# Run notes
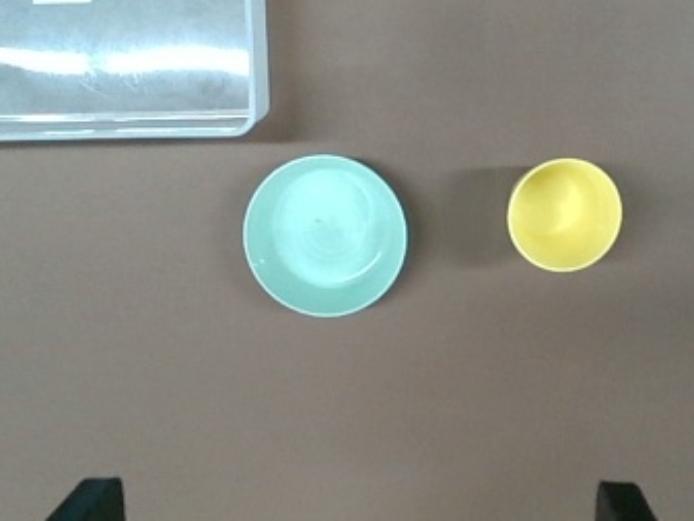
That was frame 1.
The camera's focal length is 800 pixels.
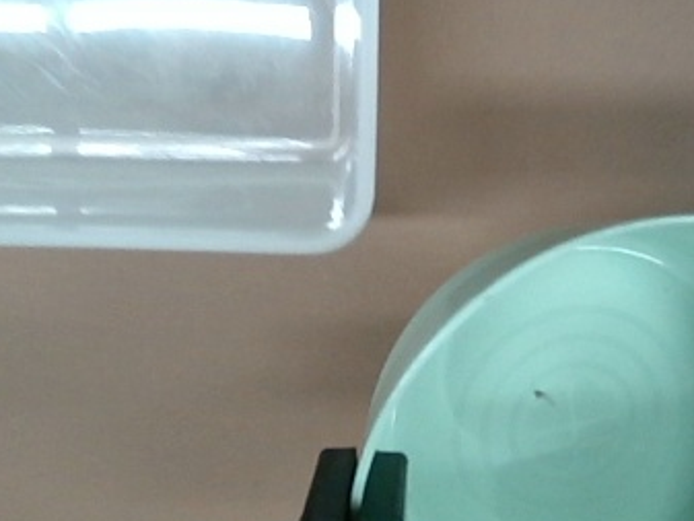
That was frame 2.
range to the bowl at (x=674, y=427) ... 19.0 centimeters.
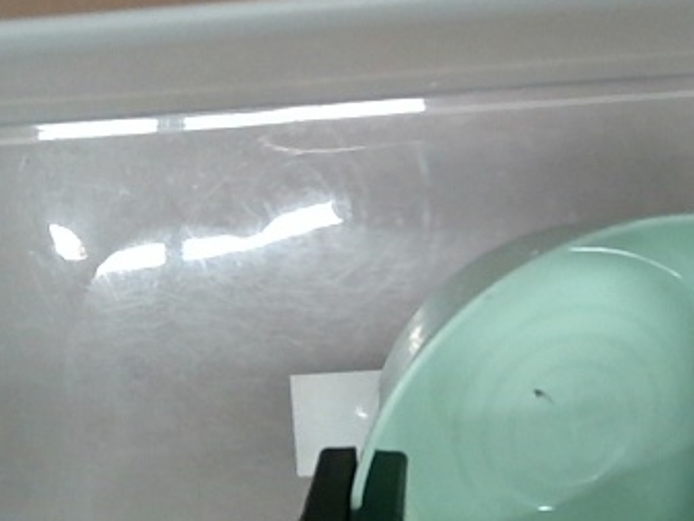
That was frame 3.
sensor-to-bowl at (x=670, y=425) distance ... 19.2 centimeters.
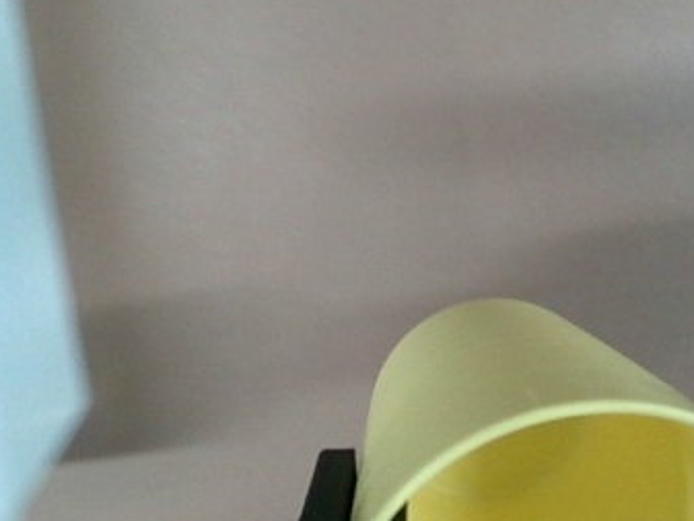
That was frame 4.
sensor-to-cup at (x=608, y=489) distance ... 19.5 centimeters.
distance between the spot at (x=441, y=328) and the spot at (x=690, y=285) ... 17.5 centimeters.
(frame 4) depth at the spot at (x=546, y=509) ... 20.7 centimeters.
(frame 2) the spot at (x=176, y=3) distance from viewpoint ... 27.4 centimeters.
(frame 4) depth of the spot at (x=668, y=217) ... 31.6 centimeters.
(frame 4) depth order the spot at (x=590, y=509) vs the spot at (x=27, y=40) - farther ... The spot at (x=27, y=40).
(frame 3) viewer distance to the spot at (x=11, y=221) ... 28.8 centimeters.
